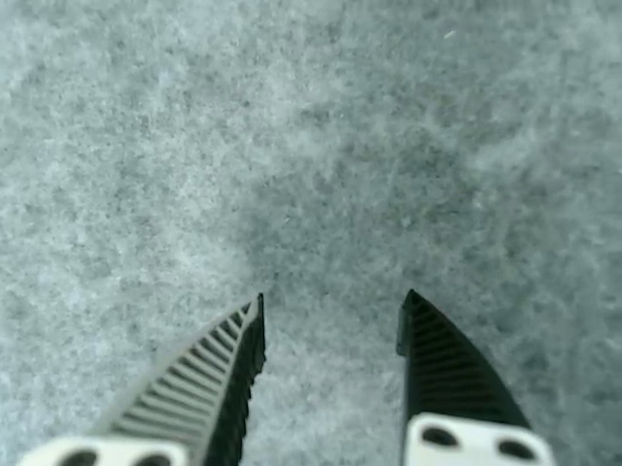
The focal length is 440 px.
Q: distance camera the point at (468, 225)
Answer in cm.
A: 13.5 cm
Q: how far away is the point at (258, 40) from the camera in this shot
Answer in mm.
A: 135 mm
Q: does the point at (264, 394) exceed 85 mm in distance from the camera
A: yes
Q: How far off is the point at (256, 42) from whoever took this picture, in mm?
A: 135 mm
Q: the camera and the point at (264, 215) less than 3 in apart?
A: no
